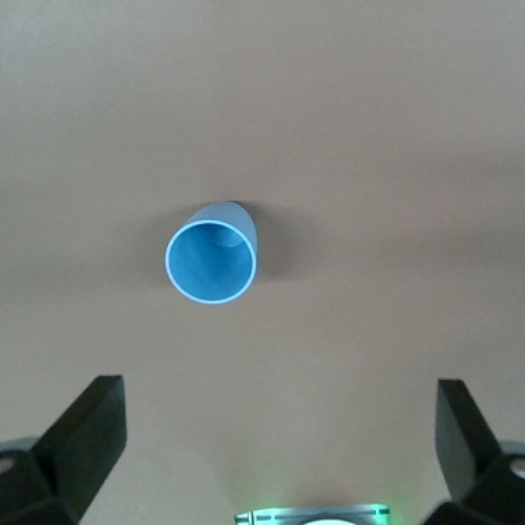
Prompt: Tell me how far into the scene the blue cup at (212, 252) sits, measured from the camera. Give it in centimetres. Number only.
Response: 54.8

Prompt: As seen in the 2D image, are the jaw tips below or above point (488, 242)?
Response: below

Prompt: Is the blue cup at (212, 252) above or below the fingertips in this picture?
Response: above

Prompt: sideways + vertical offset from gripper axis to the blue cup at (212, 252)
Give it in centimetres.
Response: left by 9.7 and down by 4.0

